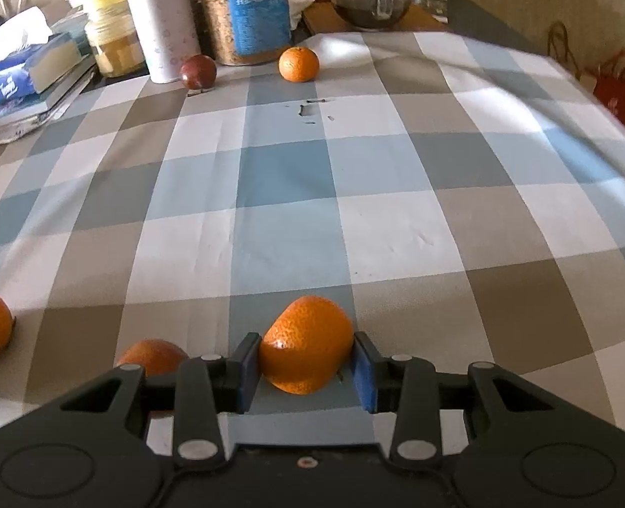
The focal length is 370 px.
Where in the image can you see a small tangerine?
(299, 64)

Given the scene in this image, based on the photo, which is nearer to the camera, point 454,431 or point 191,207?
point 454,431

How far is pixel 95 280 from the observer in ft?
0.67

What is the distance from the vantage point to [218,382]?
0.297 feet

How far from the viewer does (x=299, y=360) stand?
120 millimetres

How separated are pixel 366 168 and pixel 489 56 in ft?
0.90

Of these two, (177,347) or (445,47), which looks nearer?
(177,347)

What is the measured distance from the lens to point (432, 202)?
0.22 m

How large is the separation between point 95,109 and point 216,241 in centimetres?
27.6

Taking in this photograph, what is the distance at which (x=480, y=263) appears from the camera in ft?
0.64

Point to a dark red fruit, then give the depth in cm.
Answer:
(198, 72), 31.6 cm

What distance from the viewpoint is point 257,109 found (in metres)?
0.30

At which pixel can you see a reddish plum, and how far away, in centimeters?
(153, 357), 14.0 centimeters

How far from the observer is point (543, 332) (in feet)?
0.54

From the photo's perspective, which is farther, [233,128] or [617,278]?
[233,128]

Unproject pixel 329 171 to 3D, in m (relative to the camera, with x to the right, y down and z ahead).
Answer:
(0.011, -0.055, 0.246)

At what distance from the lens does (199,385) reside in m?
0.08

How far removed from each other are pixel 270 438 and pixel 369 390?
75 mm

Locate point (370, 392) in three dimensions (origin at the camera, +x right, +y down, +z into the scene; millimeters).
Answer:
(16, 37, 95)

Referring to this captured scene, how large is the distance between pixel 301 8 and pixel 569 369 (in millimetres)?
513
